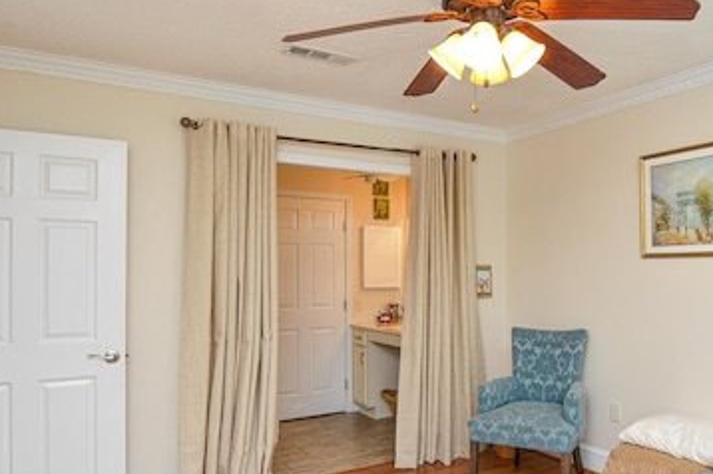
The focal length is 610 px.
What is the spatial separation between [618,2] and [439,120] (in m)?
2.83

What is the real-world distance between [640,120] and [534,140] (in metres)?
1.01

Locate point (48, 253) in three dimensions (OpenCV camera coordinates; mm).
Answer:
(-1533, 98, 3431)

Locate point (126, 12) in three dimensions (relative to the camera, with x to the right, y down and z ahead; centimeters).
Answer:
(-98, -98, 296)

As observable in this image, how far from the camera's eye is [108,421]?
11.4 feet

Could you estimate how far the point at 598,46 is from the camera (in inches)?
116

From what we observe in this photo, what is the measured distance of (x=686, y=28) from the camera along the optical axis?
2686mm

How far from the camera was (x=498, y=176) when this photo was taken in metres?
4.80

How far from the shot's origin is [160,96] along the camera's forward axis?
3831 mm

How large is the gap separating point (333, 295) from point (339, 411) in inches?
44.4

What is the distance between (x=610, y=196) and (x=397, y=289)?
116 inches

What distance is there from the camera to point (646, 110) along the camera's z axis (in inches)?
140

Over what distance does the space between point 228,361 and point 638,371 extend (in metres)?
2.50

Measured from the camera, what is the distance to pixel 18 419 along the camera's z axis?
333 cm

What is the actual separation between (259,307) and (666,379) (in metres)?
2.49

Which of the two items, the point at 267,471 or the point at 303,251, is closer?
the point at 267,471

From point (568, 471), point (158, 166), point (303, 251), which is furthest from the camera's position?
point (303, 251)

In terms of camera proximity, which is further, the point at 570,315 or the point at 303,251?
the point at 303,251

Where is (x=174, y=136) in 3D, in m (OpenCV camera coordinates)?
(-1.03, -0.58, 3.84)

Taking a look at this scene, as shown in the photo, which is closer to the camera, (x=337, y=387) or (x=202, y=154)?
(x=202, y=154)

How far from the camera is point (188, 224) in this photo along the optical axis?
147 inches

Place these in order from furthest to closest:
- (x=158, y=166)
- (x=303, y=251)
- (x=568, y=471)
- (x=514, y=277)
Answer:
(x=303, y=251) → (x=514, y=277) → (x=158, y=166) → (x=568, y=471)

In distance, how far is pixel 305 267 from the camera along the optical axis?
5931mm
